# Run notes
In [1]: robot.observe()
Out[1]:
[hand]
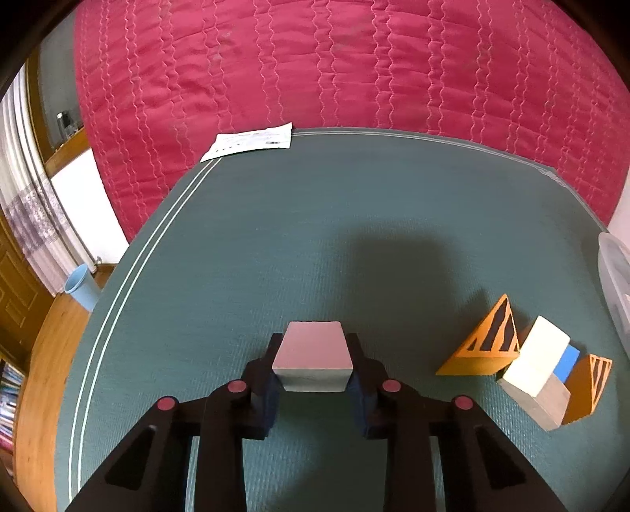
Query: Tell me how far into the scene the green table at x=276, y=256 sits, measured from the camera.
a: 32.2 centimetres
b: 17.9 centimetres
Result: b
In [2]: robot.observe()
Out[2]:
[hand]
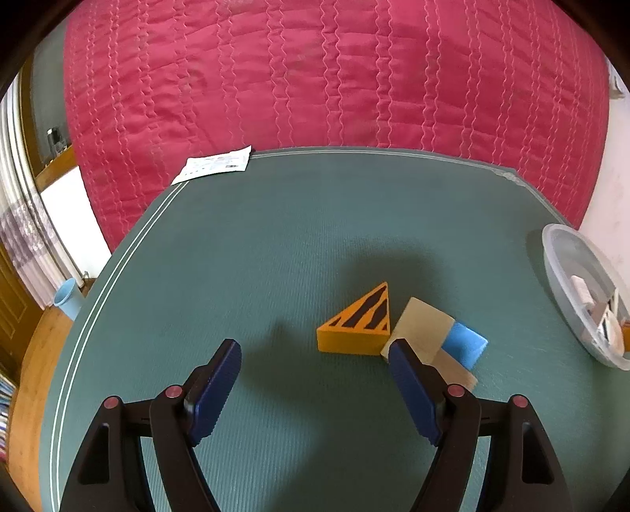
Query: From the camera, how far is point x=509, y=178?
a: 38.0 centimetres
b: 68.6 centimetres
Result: a
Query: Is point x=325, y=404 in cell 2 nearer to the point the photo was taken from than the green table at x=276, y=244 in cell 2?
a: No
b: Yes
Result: b
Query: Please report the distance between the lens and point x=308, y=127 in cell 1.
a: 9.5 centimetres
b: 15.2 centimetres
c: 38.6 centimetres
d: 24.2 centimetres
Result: c
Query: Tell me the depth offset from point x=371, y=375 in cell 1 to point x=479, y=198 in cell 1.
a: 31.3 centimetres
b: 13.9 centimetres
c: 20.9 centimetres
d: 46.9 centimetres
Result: b
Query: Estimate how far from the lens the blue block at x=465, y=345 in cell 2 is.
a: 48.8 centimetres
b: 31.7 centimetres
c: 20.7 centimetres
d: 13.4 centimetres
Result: d
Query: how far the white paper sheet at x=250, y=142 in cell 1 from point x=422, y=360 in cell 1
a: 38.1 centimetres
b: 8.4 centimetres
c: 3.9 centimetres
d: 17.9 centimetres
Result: a
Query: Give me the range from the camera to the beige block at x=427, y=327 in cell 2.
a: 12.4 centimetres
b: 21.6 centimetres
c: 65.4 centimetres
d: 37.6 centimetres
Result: a
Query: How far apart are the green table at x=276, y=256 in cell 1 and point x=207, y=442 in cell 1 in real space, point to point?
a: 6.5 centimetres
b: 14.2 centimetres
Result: b
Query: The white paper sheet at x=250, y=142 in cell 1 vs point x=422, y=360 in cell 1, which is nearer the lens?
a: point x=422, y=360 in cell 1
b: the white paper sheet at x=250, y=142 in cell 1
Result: a
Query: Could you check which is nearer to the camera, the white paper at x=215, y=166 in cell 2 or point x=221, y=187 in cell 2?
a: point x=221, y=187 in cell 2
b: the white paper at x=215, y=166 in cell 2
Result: a
